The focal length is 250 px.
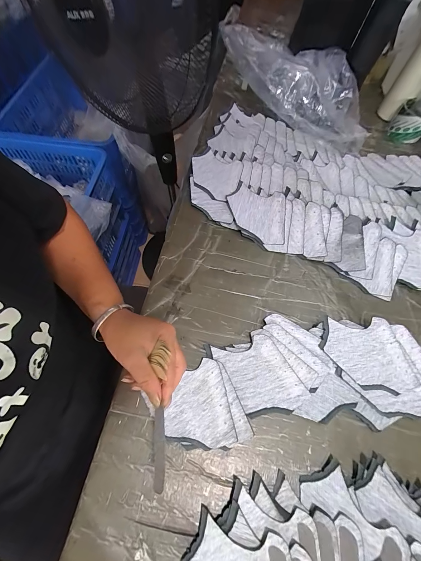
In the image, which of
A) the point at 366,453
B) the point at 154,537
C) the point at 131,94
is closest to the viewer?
the point at 154,537

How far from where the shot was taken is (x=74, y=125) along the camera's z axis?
4.026 feet

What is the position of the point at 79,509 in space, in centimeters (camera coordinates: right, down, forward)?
(-14.2, 24.8, 27.1)

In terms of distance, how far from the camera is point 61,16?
41.8cm

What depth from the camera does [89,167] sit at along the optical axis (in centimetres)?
88.0

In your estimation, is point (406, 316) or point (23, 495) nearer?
point (23, 495)

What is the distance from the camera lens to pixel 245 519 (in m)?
0.272

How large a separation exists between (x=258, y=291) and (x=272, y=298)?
2.5 centimetres

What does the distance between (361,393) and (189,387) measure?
232 mm

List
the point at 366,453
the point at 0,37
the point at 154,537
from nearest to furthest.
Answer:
the point at 154,537
the point at 366,453
the point at 0,37

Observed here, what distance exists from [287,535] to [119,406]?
23.4 centimetres

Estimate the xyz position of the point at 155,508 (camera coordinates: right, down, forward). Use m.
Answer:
(-0.061, 0.253, 0.278)

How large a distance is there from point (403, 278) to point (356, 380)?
0.699 feet

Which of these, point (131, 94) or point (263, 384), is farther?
point (131, 94)

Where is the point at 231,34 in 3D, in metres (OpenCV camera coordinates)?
(0.043, -0.510, 0.519)

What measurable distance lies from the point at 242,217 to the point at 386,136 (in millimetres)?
484

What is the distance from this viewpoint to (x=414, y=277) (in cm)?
42.8

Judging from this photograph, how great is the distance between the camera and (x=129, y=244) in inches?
44.55

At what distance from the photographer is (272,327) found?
1.224 ft

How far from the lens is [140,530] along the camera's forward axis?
26.8 centimetres

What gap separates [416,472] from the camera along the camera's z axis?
31.1cm

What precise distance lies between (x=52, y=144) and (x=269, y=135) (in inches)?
29.04

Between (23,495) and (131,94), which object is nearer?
(23,495)
